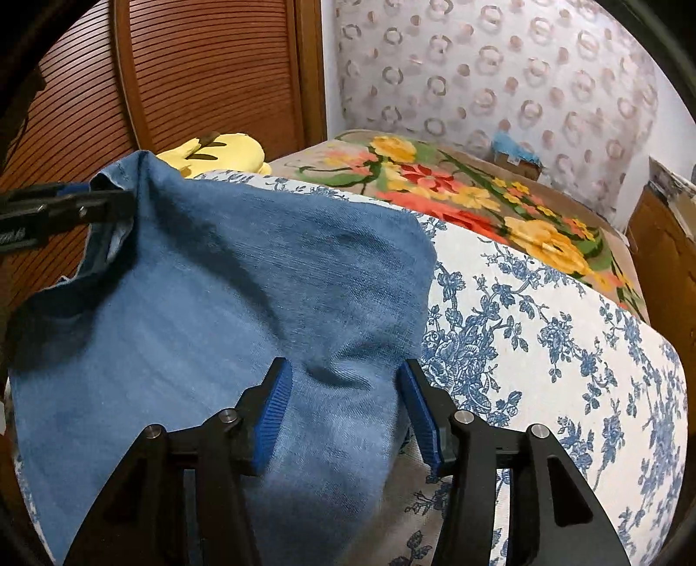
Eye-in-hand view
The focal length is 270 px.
distance from the spot at pixel 218,285 to the spot at pixel 507,410?
A. 16.7 cm
B. 7.9 cm
Answer: A.
distance camera the spot at pixel 388,319
A. 35.2 cm
B. 63.7 cm
C. 19.5 cm
D. 10.8 cm
Answer: D.
Depth to the spot at pixel 156,335, please.
A. 18.4 cm
B. 8.5 cm
C. 5.8 cm
D. 12.5 cm
Answer: D.
What depth would a depth sensor at the camera report for the spot at pixel 537,125?
A. 112.8 cm
B. 165.3 cm
Answer: A.
